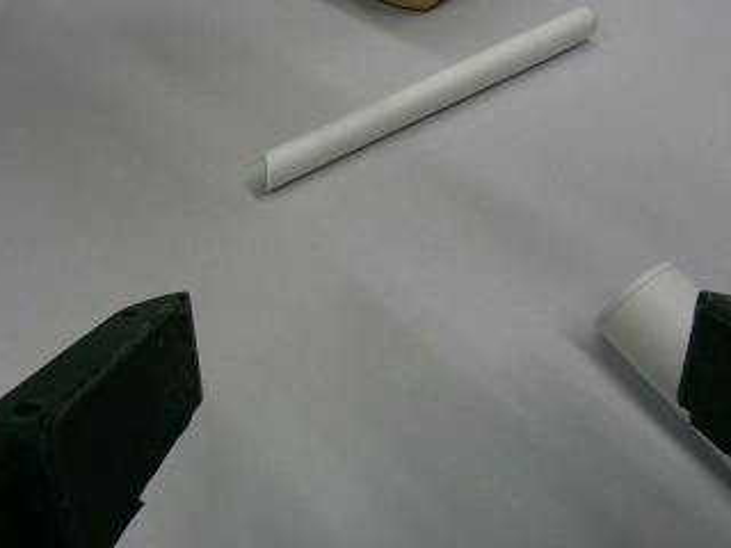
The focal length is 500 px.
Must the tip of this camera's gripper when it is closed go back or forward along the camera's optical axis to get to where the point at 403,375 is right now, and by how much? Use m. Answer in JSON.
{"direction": "forward", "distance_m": 0.025}

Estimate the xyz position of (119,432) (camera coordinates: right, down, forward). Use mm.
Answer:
(-33, 22, 69)

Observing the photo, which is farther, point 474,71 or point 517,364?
point 474,71

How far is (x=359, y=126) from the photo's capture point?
0.177m

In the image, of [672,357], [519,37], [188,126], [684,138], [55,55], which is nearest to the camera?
[672,357]

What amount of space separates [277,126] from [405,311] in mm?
98

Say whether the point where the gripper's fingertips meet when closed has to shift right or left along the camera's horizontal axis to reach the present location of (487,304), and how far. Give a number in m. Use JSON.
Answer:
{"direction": "right", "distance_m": 0.021}

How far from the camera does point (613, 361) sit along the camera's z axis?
0.128m

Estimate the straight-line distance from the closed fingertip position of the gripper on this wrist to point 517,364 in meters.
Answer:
0.038

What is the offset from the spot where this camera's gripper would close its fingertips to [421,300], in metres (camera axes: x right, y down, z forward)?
(0.002, 0.001, 0.036)

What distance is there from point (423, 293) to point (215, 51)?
161 millimetres

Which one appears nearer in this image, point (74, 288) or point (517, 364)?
point (517, 364)

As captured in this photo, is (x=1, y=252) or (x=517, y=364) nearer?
(x=517, y=364)

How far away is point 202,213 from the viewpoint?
18.0 centimetres

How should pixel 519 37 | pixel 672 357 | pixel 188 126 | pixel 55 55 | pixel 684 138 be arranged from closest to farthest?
pixel 672 357, pixel 684 138, pixel 519 37, pixel 188 126, pixel 55 55

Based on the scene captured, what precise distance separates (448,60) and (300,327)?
0.420 feet

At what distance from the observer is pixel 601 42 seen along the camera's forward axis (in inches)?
7.60

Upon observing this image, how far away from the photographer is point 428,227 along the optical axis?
0.161 metres

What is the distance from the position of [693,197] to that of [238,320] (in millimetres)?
147

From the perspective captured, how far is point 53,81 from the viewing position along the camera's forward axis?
0.239 meters

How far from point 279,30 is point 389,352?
16.9cm

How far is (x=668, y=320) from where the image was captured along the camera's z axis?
11.0cm

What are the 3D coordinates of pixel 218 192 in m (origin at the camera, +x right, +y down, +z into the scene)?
(-0.053, -0.030, 0.184)

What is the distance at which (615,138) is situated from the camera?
0.167 meters

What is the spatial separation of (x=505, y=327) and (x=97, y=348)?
0.103 m

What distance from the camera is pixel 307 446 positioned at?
131 mm

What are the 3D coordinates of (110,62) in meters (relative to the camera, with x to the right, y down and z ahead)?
(-0.120, -0.100, 0.240)
